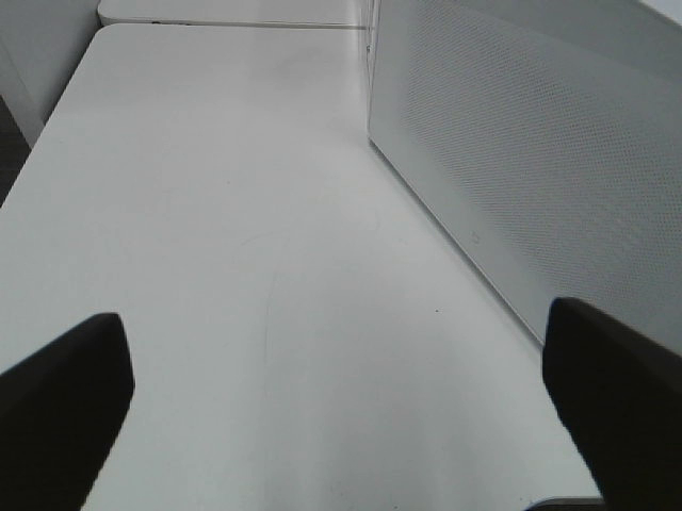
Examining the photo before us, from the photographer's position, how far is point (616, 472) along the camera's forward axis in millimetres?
97

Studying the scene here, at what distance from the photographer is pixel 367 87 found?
61.7 centimetres

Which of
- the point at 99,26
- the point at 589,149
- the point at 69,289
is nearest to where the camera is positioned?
the point at 589,149

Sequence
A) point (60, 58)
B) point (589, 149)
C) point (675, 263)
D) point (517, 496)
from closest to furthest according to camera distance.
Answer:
point (675, 263), point (589, 149), point (517, 496), point (60, 58)

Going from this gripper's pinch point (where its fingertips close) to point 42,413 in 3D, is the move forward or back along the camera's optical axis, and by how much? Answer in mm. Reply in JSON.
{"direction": "back", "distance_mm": 32}

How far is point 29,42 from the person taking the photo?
0.54 m

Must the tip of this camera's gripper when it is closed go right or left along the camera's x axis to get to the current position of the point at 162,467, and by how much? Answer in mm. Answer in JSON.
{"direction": "left", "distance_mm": 112}

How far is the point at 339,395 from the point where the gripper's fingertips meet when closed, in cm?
26.4

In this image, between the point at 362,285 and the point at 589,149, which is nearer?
the point at 589,149

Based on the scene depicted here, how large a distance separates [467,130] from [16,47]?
44.5 cm

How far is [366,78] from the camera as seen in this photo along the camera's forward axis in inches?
24.81

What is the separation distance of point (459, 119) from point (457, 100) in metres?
0.01

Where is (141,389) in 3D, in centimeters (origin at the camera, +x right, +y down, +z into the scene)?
(-13.8, 11.0, 37.0)

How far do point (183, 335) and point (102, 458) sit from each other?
299 mm

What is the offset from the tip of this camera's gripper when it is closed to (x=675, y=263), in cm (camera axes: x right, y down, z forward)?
(16.9, -1.6, 14.5)

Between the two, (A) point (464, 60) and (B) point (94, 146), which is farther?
(B) point (94, 146)

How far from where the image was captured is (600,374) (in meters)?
0.10

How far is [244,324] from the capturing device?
40.6 cm

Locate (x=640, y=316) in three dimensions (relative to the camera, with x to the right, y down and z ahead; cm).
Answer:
(16.9, 4.7, 29.8)

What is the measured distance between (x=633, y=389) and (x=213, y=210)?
1.407ft

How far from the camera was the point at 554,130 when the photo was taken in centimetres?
31.1

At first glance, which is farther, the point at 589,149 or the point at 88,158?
the point at 88,158

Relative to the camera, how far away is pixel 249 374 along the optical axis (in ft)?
1.24

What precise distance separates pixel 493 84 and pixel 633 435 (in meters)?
0.29

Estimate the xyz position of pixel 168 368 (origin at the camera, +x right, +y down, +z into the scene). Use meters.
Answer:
(-0.122, 0.098, 0.380)

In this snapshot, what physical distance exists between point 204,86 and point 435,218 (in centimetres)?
31.6

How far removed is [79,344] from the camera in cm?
10.1
